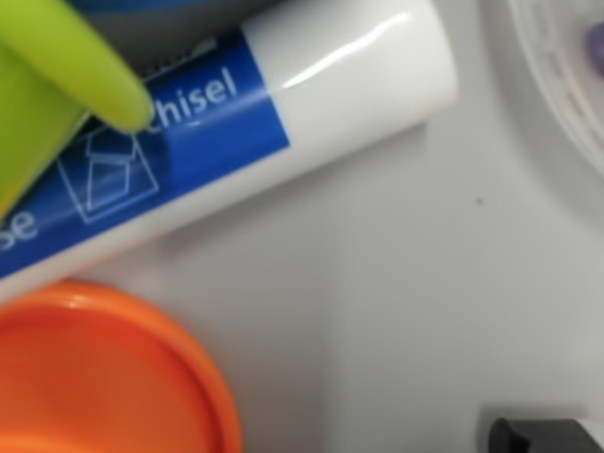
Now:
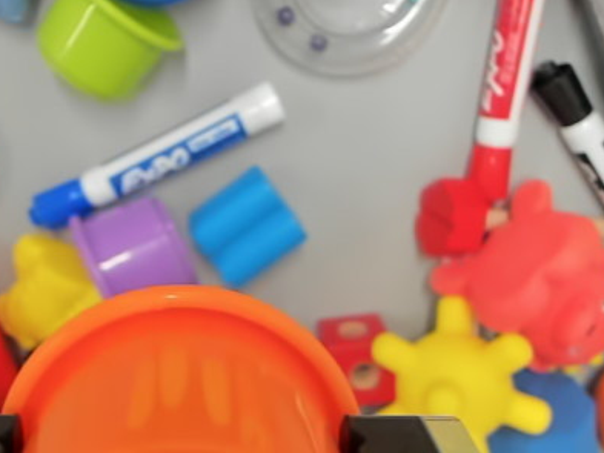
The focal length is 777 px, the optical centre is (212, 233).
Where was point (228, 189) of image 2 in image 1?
out of view
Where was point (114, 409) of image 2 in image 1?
moved
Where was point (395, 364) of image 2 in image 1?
out of view
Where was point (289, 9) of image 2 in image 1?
out of view
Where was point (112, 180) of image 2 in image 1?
out of view
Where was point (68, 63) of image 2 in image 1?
out of view
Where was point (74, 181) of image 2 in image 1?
out of view
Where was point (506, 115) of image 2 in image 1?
out of view
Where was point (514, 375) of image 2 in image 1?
out of view
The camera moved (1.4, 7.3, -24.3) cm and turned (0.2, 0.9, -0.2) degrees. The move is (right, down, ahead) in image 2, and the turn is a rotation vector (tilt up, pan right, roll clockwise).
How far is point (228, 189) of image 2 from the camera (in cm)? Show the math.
In image 1: out of view, so can't triangulate
Estimated depth ≈ 33.8 cm
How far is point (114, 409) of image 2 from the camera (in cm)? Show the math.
In image 1: it moved, so can't triangulate
Estimated depth ≈ 10.1 cm
